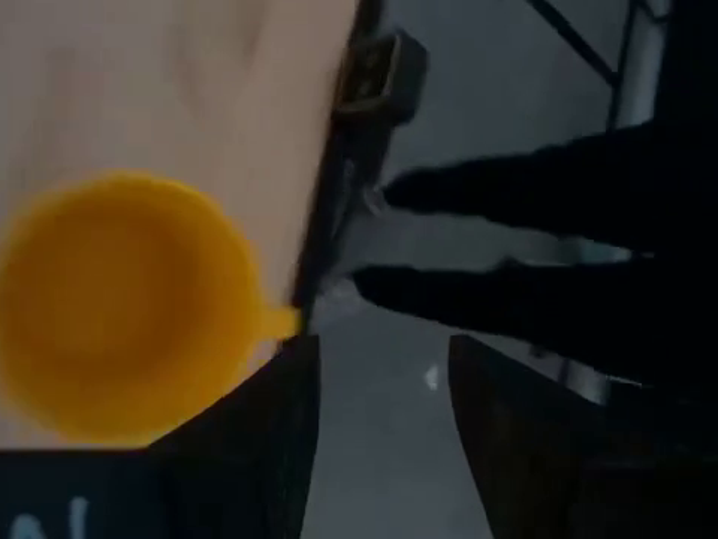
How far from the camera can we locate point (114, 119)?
23.6 cm

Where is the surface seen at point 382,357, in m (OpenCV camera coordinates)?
(0.070, 0.269, 1.490)

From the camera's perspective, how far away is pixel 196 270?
212mm

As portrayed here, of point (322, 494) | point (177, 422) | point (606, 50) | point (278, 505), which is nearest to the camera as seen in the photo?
point (278, 505)

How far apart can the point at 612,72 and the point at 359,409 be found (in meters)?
1.771

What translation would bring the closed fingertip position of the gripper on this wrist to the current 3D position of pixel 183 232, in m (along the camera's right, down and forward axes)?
(-0.080, -0.035, 0.090)

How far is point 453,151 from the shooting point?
61.04 inches

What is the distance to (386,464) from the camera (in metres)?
1.525

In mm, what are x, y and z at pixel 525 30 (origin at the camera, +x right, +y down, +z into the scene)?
(586, -840, 1719)

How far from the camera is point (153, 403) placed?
0.181 metres

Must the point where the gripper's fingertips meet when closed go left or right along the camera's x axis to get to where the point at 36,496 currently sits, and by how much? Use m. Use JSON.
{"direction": "left", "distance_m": 0.030}

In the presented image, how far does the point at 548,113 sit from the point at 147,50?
1843mm

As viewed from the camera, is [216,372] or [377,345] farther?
[377,345]

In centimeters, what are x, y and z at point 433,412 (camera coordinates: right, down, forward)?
(24.9, 48.3, 163.7)

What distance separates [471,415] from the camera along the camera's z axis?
0.297 feet

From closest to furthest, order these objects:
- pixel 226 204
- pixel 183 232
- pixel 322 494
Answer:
pixel 183 232 < pixel 226 204 < pixel 322 494

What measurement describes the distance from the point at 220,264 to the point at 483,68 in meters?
1.608

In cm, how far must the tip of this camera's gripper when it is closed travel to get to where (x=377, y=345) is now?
138.6

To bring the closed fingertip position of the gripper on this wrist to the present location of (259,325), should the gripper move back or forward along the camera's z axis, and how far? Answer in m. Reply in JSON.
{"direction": "forward", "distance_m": 0.079}

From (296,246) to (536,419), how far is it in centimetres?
24.6

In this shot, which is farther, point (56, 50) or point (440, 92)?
point (440, 92)

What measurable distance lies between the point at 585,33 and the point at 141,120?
7.065 feet

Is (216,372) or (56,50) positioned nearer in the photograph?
(216,372)

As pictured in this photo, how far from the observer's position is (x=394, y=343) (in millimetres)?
1516

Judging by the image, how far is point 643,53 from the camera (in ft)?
7.182

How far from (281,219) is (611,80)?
225.2 centimetres

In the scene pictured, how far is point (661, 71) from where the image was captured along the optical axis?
2170 mm
